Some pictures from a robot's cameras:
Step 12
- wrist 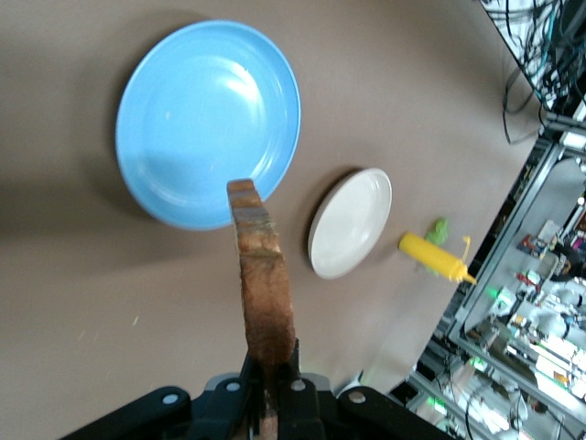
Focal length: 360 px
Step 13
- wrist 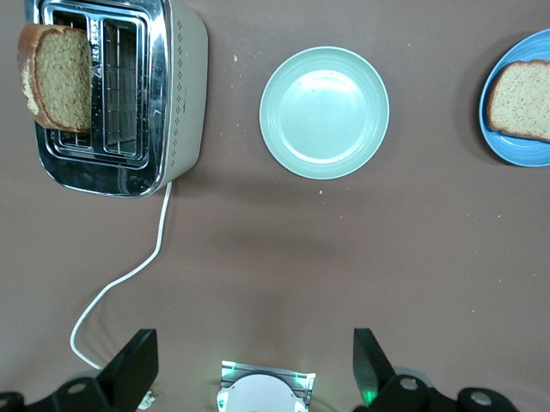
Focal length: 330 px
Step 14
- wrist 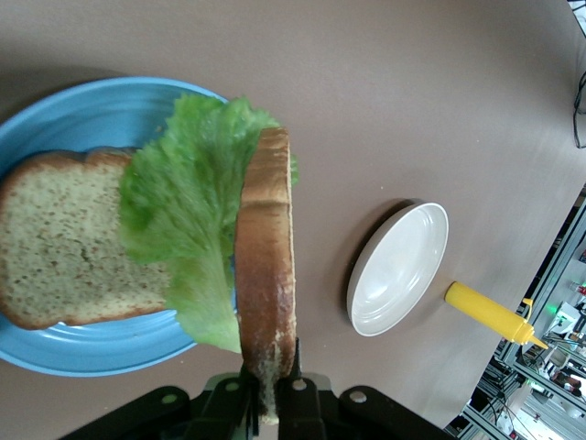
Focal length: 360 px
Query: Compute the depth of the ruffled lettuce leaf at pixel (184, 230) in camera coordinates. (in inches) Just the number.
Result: 7.5
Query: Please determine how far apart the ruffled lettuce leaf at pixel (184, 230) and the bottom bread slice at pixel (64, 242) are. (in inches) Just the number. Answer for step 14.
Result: 2.8
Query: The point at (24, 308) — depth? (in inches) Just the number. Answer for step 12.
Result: 12.4
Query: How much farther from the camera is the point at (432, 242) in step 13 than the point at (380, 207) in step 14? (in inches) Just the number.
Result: 6.5
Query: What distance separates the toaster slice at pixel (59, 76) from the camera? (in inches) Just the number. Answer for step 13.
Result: 13.3
